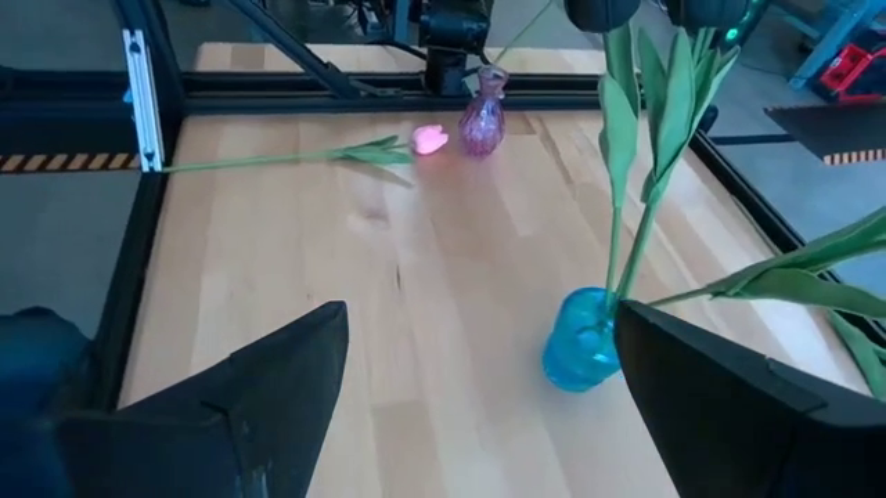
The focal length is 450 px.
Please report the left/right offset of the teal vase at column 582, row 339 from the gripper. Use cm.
For the teal vase at column 582, row 339: 9.8 cm right.
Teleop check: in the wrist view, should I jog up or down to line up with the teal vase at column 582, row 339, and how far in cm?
I'd say 13.4 cm down.
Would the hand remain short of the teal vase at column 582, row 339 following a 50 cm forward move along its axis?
No.
